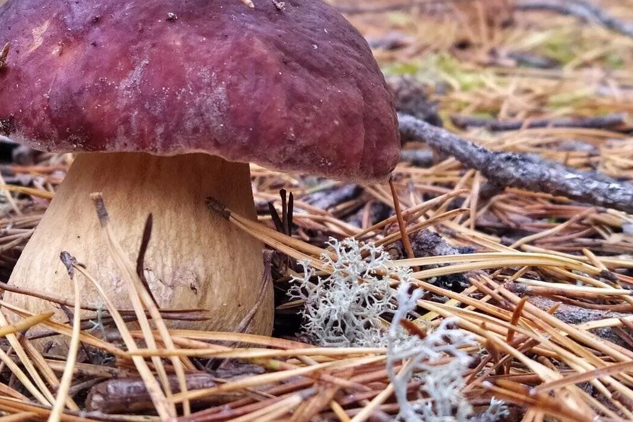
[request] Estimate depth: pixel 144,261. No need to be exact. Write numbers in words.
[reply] twenty-two centimetres
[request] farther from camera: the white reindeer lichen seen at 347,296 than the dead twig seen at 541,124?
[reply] no
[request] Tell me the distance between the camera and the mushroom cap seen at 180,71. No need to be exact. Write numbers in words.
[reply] nineteen centimetres
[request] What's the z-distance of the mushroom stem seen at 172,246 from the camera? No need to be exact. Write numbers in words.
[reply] twenty-two centimetres
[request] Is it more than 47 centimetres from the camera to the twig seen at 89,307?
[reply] no
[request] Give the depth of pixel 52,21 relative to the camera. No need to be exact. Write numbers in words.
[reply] twenty-one centimetres
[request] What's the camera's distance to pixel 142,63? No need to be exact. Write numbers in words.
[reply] twenty centimetres
